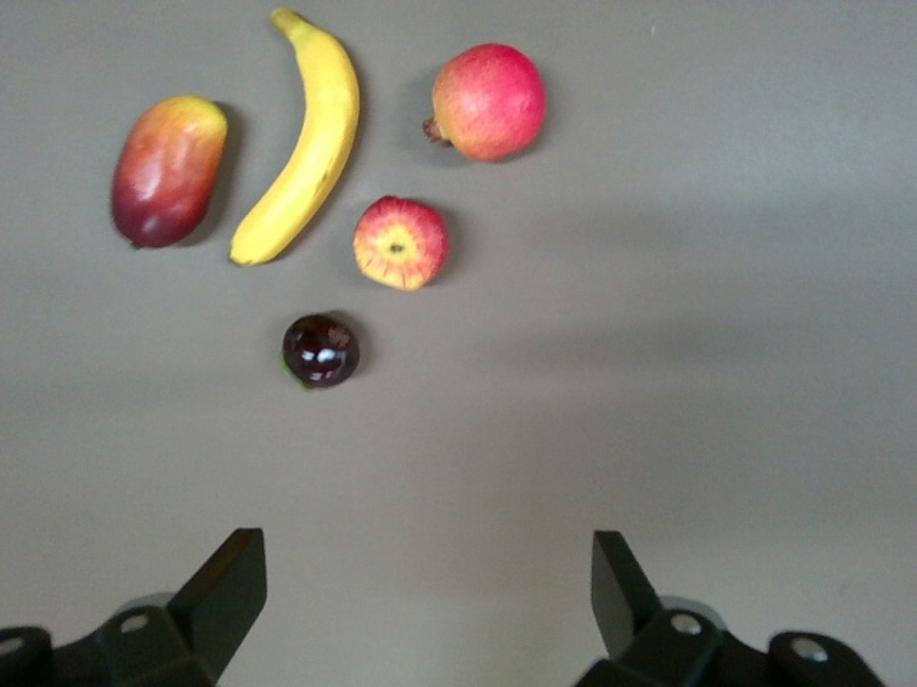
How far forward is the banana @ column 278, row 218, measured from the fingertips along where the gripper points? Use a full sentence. The approach depth from the fingertips to the banana @ column 278, row 218 is about 26.5 cm.
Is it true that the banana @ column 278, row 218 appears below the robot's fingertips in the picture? No.
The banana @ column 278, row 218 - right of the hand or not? No
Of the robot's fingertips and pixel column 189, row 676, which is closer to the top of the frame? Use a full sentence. The robot's fingertips are nearer the top of the frame than pixel column 189, row 676.
